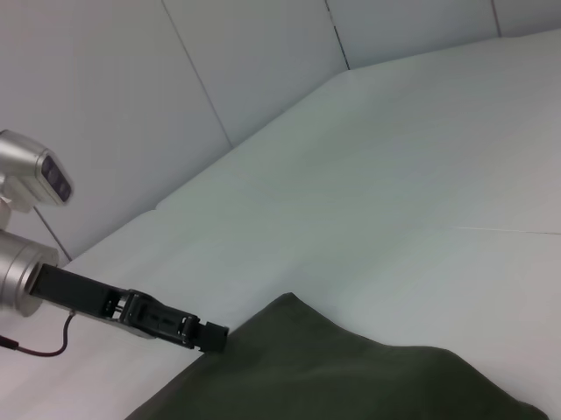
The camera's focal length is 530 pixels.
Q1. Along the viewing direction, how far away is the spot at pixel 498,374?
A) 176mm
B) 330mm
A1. B

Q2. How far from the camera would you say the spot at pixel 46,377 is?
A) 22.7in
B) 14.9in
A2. A

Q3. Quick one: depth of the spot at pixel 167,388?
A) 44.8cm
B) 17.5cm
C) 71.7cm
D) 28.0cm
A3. A

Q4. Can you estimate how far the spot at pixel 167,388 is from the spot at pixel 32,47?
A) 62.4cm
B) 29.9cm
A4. A

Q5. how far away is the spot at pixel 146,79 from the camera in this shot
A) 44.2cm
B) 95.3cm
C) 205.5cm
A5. B

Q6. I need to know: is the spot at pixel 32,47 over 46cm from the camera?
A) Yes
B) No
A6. A

